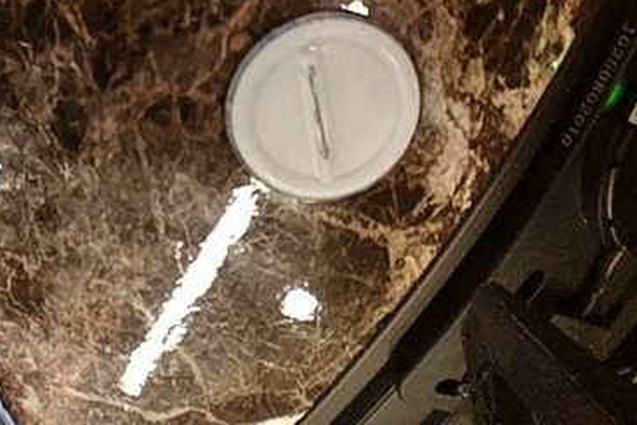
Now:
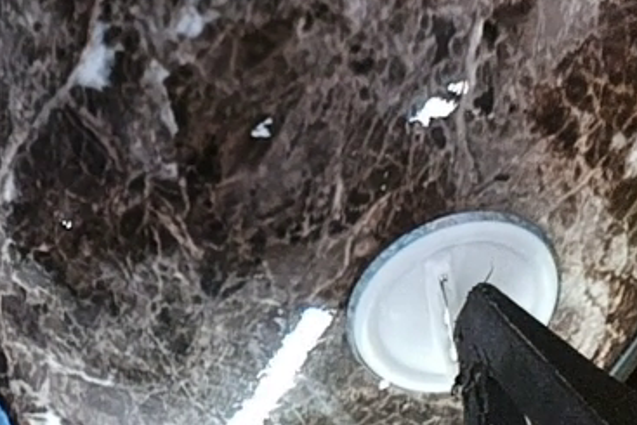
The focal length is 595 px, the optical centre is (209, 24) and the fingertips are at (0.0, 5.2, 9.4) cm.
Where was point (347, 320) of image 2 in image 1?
[225, 115]
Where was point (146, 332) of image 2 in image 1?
[43, 127]
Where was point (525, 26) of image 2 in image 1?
out of view
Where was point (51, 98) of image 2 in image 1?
out of view
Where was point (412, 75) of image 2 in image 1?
out of view
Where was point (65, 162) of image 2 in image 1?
out of view
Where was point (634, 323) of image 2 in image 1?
[497, 153]
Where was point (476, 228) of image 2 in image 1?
[340, 26]
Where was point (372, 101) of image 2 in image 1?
out of view
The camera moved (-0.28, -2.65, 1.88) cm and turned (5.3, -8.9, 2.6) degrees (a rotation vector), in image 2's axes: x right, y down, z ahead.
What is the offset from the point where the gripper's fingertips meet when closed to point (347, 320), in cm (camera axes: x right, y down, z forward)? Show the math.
Same point in image 1: (225, 115)
Lens distortion: too large to triangulate
Depth by eye ≈ 10.3 cm
Right of the camera ≈ 2.7 cm
Down from the camera ≈ 5.7 cm
Offset = (right, down, depth) - fingertips = (2.7, 5.7, 10.3) - (0.0, 5.2, 9.4) = (2.7, 0.5, 0.9) cm
Between the fingers? maybe
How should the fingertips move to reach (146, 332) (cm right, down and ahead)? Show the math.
Same point in image 1: (43, 127)
Lens distortion: too large to triangulate
Depth by eye ≈ 10.9 cm
Right of the camera ≈ -1.3 cm
Down from the camera ≈ 6.2 cm
Offset = (right, down, depth) - fingertips = (-1.3, 6.2, 10.9) - (0.0, 5.2, 9.4) = (-1.3, 1.0, 1.5) cm
Between the fingers? maybe
